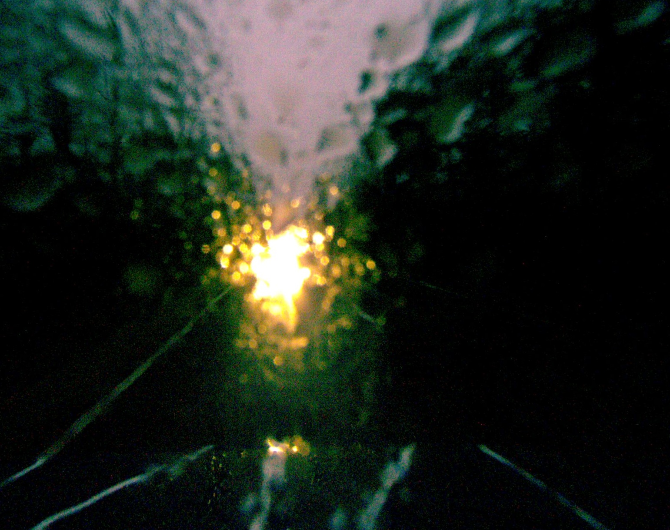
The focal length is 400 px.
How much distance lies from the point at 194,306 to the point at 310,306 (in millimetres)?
3217

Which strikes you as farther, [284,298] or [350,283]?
[350,283]

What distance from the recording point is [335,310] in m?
9.14

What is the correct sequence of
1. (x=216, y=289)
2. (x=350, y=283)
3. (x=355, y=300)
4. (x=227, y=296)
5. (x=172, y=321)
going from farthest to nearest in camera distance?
1. (x=350, y=283)
2. (x=216, y=289)
3. (x=227, y=296)
4. (x=355, y=300)
5. (x=172, y=321)

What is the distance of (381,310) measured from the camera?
9514mm

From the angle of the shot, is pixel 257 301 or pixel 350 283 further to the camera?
pixel 350 283

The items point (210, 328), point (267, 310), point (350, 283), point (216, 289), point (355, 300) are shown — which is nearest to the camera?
point (210, 328)

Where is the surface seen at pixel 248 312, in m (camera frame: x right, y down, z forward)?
(-1.97, 1.10, 8.97)

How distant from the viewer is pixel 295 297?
1119 cm

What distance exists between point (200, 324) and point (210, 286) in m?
7.83

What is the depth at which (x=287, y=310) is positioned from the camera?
933 centimetres

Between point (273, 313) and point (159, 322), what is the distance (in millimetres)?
2568

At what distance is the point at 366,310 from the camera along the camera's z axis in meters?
9.35

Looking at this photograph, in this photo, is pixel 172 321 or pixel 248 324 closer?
pixel 248 324

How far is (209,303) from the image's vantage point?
34.8 feet

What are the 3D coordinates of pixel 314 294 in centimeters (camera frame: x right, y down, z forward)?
(-62, 88, 1200)

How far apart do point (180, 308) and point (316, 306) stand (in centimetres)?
372

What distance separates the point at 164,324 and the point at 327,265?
17.3m

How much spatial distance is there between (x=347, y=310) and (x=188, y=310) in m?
3.96

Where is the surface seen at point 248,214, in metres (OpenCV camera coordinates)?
(-16.66, -9.70, 75.37)

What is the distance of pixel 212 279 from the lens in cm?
1794

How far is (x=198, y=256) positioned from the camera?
37.8m

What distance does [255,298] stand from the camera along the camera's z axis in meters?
11.2
